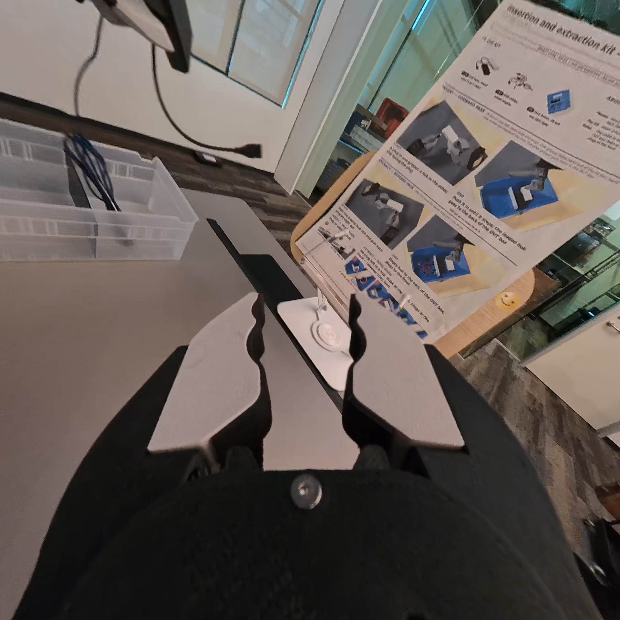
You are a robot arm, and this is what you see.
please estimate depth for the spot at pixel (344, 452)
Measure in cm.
40.9
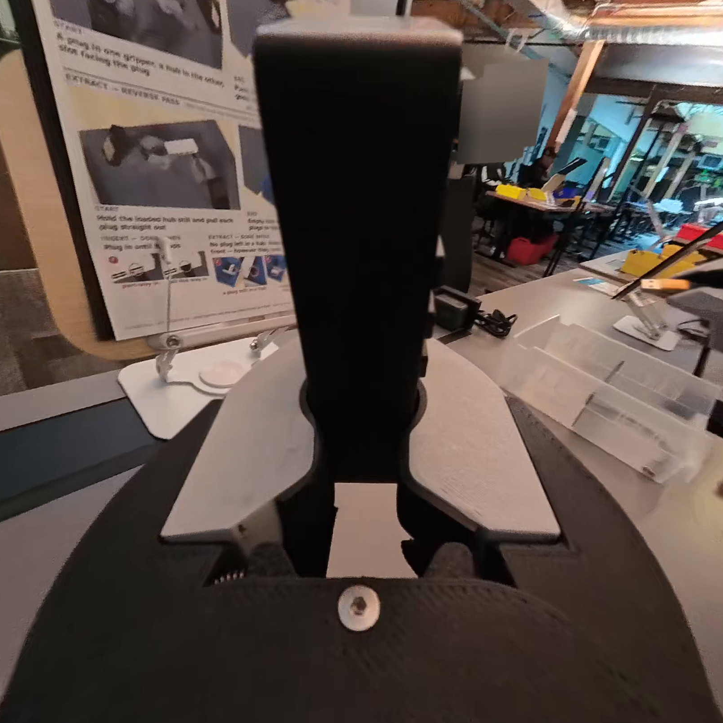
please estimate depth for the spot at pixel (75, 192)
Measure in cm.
28.5
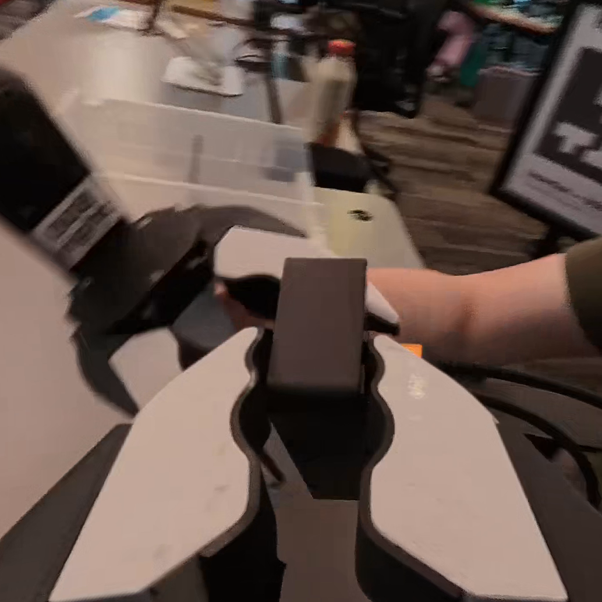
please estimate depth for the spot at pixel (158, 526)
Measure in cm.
6.9
